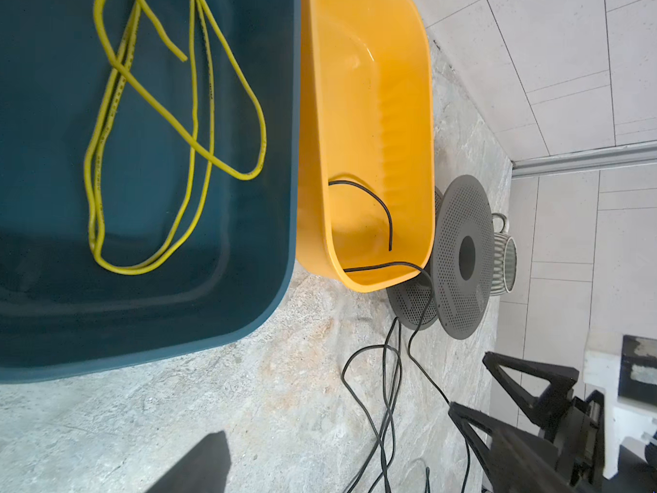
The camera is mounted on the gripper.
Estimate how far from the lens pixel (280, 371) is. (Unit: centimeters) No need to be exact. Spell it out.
Twenty-nine centimetres.
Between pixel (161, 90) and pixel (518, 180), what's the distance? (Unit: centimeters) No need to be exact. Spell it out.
Eighty-three centimetres.
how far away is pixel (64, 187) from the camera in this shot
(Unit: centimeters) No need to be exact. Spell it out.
Eighteen centimetres.
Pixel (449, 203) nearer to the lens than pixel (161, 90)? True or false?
False.
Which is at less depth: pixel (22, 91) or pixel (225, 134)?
Pixel (22, 91).
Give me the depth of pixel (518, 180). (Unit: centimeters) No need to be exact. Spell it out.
Seventy-nine centimetres.
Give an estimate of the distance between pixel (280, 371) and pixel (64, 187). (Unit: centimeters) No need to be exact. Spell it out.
Nineteen centimetres.
